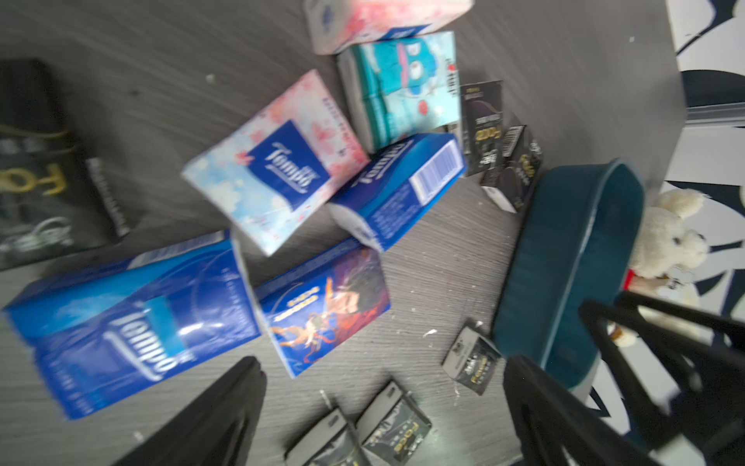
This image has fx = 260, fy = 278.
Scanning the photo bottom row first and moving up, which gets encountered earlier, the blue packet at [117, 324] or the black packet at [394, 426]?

the black packet

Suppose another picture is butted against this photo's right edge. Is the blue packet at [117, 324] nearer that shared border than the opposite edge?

no

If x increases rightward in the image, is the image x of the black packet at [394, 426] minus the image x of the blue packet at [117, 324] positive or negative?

positive

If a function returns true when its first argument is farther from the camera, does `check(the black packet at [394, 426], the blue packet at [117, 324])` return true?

yes

